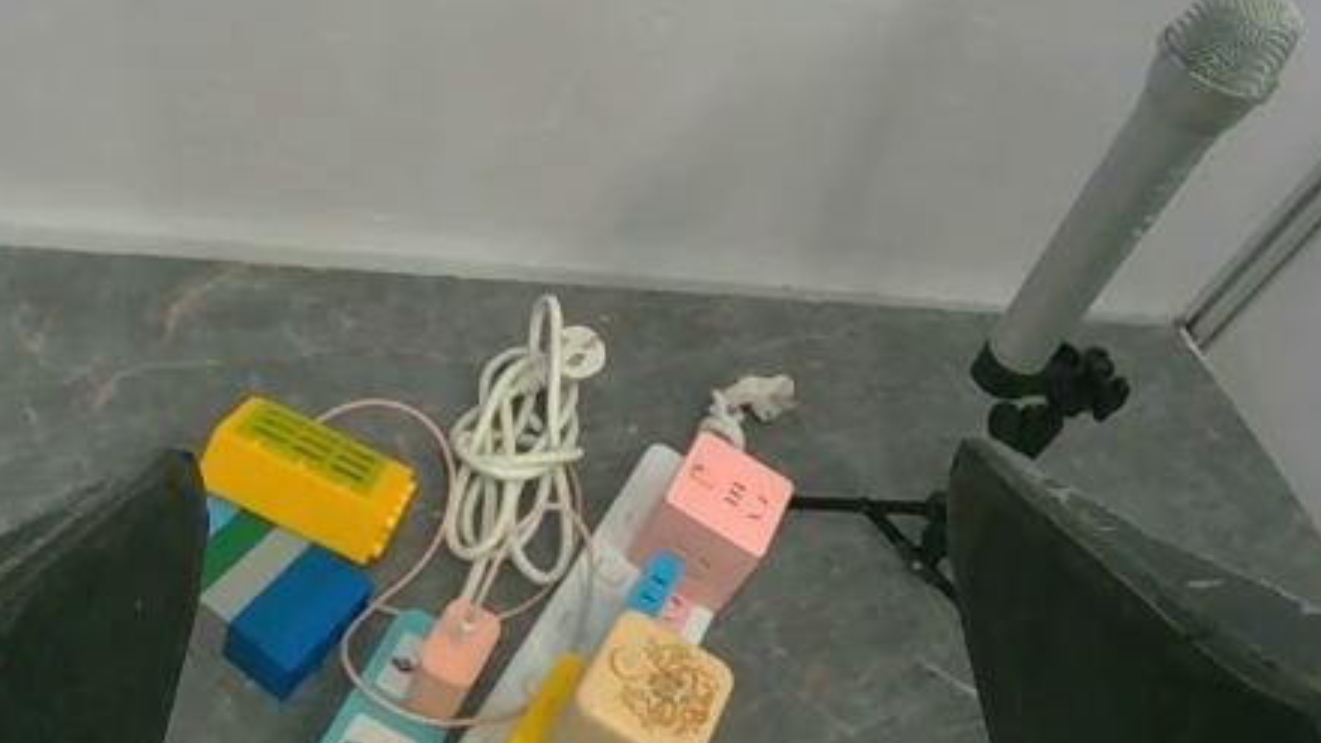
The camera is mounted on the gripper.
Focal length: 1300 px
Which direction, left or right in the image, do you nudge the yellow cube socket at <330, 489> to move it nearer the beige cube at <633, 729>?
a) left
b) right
b
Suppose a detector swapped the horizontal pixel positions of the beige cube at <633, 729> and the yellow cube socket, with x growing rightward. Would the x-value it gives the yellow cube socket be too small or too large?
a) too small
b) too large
b
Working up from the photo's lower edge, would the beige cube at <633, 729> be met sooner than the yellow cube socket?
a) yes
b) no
a
